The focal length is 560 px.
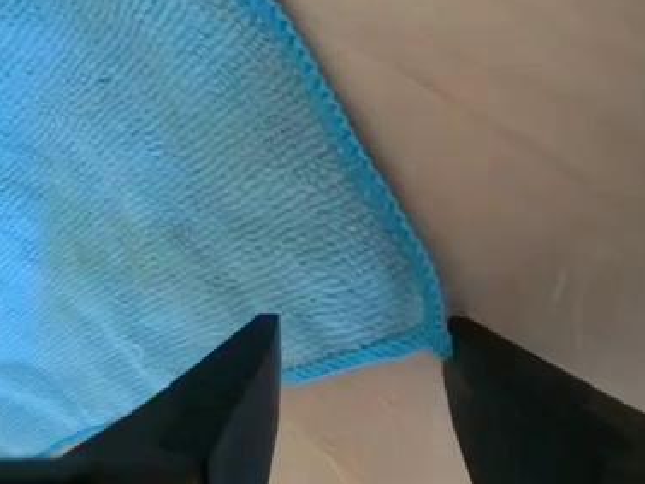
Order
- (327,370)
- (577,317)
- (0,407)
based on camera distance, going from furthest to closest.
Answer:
(0,407)
(327,370)
(577,317)

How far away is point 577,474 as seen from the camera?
0.209 feet

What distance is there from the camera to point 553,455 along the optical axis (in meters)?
0.068

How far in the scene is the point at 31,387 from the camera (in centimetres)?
20.1

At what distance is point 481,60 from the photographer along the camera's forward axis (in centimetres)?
7.8

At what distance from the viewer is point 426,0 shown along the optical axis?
79mm

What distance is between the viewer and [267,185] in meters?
0.112

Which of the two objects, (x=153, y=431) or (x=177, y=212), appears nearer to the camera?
(x=153, y=431)

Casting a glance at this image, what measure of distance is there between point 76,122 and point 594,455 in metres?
0.129

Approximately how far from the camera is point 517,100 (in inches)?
3.07

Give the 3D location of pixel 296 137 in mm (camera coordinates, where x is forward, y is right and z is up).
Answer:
(104, -5, 20)

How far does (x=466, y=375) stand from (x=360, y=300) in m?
0.026

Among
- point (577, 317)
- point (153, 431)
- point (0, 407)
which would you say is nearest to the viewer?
point (153, 431)

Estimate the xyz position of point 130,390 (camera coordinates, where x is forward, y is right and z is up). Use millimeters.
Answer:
(165, -58, -45)

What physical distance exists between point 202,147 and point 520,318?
7.1cm

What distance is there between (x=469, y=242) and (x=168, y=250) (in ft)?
0.249

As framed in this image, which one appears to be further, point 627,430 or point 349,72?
point 349,72

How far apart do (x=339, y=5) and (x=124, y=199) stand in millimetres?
77

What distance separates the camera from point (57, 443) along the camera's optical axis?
0.684 feet

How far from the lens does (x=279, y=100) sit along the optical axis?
10.3 centimetres

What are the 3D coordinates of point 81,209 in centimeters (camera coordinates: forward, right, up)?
(14.8, -6.5, 0.9)

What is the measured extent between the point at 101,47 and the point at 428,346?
0.095 metres

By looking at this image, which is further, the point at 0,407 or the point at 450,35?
the point at 0,407
